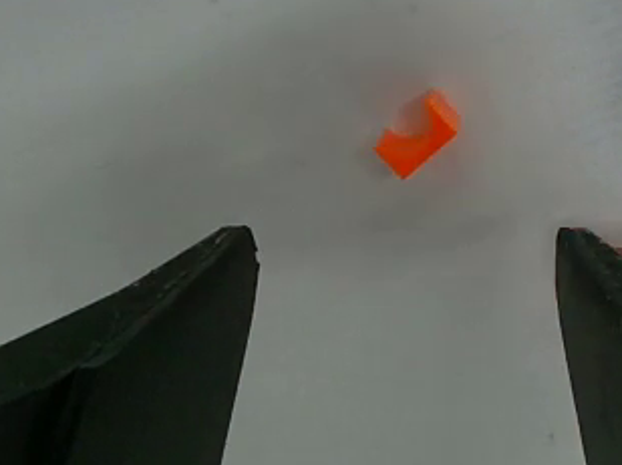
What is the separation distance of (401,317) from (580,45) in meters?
0.077

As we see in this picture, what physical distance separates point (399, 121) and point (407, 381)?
0.066 metres

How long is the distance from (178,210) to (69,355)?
0.340 ft

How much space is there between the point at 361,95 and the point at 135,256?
0.229 ft

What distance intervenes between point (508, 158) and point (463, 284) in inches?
1.29

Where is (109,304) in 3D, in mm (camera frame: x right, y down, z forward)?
(-26, 9, 111)

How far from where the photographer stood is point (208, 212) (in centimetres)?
19.3

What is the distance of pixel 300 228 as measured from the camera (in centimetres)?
19.0

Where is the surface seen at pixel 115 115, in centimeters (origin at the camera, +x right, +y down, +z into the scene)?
(-4.5, -2.7, 19.0)

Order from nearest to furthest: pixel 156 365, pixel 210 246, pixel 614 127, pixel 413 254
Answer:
1. pixel 156 365
2. pixel 210 246
3. pixel 614 127
4. pixel 413 254

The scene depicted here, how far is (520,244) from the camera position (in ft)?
0.586

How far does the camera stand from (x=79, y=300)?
210 millimetres

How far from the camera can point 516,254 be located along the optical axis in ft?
0.590

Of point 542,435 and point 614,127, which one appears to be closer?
point 614,127

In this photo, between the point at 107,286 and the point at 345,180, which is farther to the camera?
the point at 107,286

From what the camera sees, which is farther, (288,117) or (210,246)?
(288,117)

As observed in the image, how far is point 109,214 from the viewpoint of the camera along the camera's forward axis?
19.9 centimetres

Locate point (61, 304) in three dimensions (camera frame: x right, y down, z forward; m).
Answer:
(-0.062, 0.018, 0.211)

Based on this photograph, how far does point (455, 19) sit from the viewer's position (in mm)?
164

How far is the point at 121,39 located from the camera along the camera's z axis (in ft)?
0.602

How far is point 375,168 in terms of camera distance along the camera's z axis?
0.591 feet

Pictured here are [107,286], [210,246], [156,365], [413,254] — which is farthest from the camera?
[107,286]
